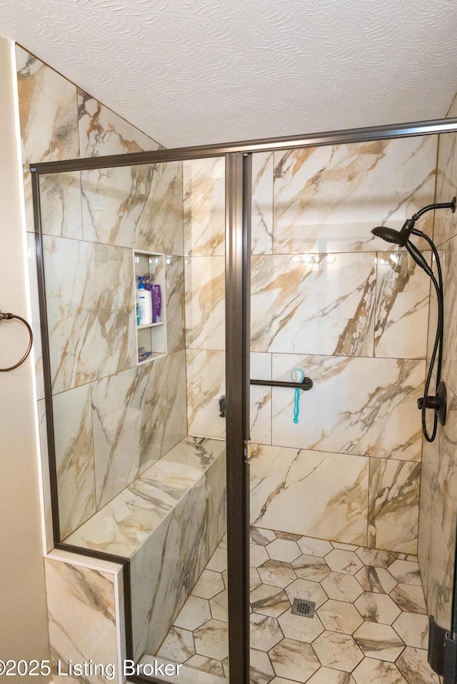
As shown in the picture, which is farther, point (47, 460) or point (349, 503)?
point (349, 503)

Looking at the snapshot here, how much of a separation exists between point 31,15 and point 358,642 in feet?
8.21

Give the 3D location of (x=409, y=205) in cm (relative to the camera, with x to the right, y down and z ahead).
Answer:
(91, -69, 200)

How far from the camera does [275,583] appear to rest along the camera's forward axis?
207 cm

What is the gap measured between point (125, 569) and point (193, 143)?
199 centimetres

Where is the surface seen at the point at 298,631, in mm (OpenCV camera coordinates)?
(305, 1261, 1774)

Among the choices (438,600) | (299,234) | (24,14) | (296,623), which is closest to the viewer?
(24,14)

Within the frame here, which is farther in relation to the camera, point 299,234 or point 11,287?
point 299,234

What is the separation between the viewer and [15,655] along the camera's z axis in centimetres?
136

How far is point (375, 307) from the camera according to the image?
2.11 m

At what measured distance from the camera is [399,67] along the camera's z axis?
137 cm

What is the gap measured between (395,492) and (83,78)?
2.40 meters

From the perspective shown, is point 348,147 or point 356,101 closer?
point 356,101

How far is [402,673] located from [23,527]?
4.99 feet

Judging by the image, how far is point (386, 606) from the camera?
1883mm

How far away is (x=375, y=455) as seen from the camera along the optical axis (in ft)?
7.22

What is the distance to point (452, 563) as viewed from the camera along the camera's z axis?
1.22m

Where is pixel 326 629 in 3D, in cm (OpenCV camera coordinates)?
(43, 126, 178)

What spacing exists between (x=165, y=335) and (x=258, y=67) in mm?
1005

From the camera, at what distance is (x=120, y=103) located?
1645 millimetres

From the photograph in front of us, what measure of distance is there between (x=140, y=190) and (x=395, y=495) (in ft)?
6.55

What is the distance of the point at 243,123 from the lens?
186 centimetres

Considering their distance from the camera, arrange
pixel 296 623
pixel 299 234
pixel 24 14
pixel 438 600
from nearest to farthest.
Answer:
1. pixel 24 14
2. pixel 438 600
3. pixel 296 623
4. pixel 299 234
